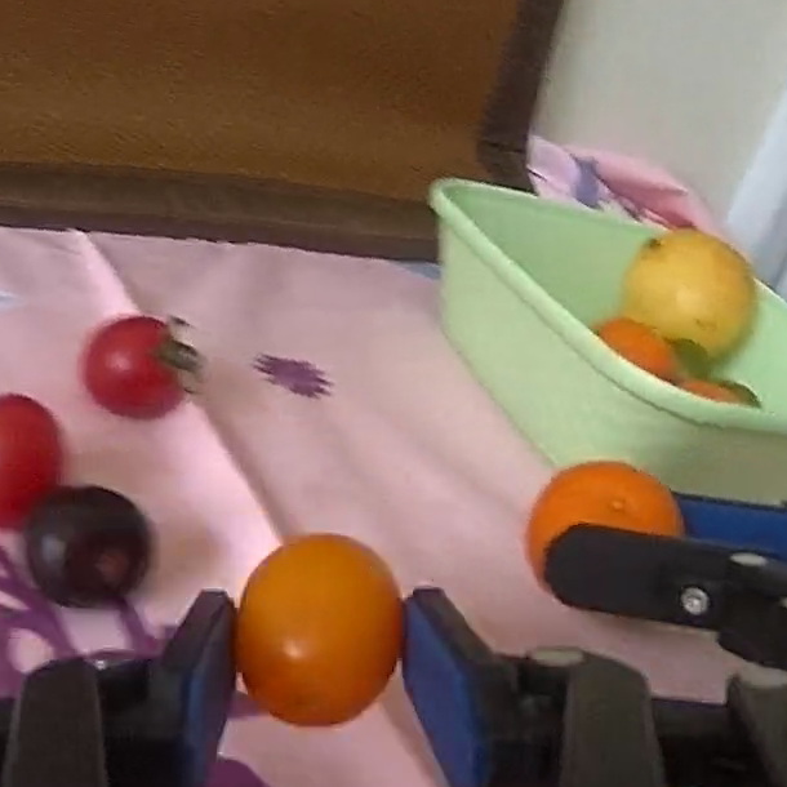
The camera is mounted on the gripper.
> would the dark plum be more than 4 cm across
no
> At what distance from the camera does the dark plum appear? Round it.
20 cm or so.
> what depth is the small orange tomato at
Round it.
That's 14 cm.
